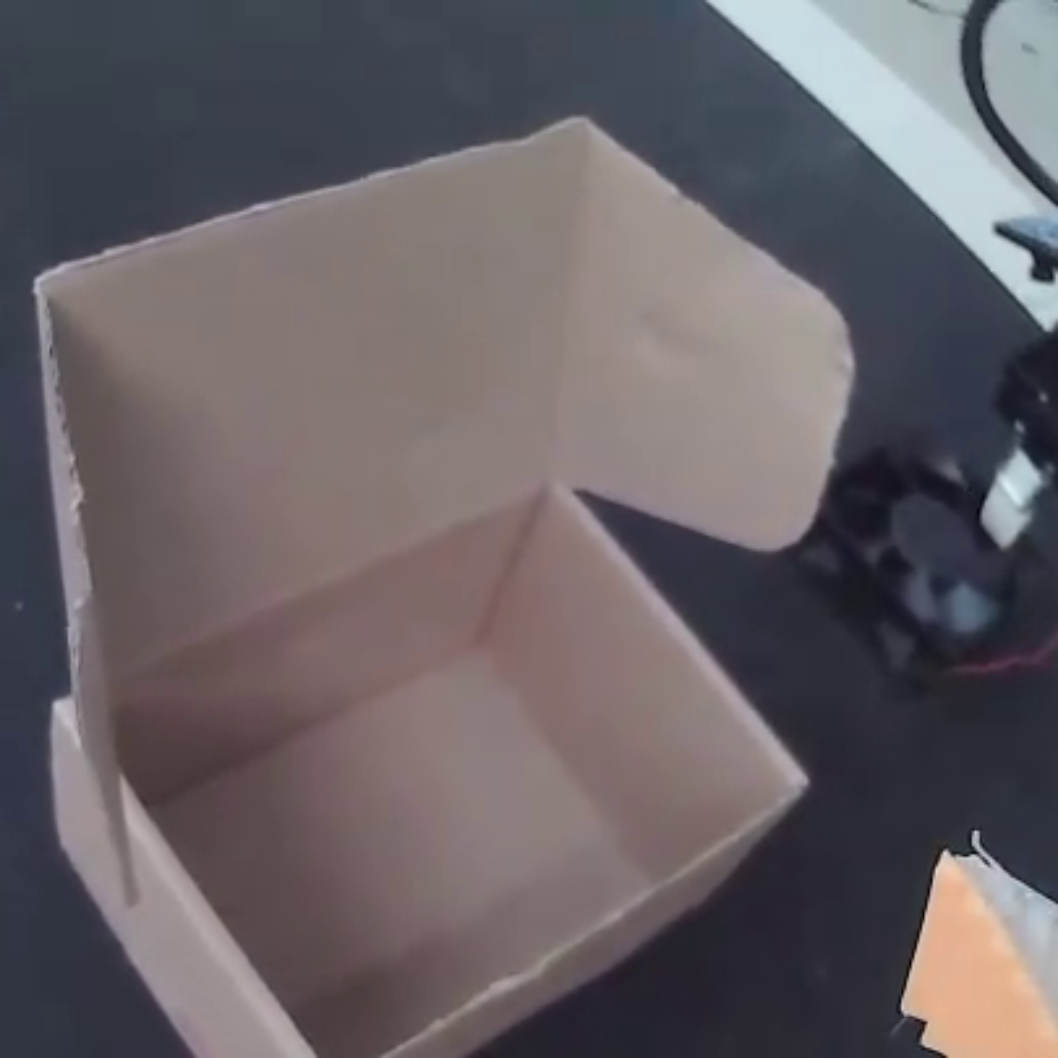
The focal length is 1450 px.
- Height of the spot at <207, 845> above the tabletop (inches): 0
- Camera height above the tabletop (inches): 16
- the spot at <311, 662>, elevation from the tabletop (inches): 2
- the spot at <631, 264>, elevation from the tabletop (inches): 7
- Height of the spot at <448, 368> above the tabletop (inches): 6
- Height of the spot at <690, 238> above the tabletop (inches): 8
